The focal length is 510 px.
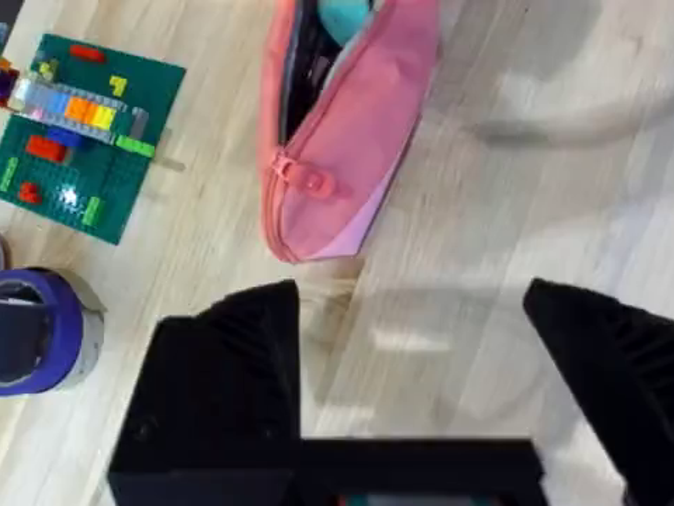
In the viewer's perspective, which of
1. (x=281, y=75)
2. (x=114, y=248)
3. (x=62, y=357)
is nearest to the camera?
(x=281, y=75)

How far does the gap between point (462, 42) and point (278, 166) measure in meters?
0.189

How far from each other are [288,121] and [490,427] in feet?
0.768

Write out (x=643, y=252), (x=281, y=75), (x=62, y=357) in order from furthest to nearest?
(x=62, y=357)
(x=643, y=252)
(x=281, y=75)

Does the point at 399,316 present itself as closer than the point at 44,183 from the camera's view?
Yes

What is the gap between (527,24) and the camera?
376mm

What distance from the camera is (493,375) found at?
13.55 inches

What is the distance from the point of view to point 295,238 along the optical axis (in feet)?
1.095

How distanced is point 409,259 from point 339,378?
0.098 m

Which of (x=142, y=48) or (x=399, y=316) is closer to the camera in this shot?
(x=399, y=316)

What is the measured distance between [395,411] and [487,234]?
0.447ft

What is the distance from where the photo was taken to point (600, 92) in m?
0.359

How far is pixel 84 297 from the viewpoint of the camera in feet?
1.300

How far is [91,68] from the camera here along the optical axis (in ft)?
1.462

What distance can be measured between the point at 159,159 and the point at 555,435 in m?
0.356

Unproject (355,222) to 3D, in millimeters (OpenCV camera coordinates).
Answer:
(12, -20, 351)

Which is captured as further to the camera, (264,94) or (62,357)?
(62,357)

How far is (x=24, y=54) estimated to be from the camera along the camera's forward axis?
46.9 cm

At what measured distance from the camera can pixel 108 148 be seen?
1.401ft

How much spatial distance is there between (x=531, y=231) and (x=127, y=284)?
310mm

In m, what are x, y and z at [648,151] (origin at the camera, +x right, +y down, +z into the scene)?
(0.200, -0.065, 0.347)

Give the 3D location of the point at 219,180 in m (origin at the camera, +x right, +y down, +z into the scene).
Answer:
(-0.095, -0.058, 0.406)

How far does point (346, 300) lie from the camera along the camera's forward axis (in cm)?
37.1
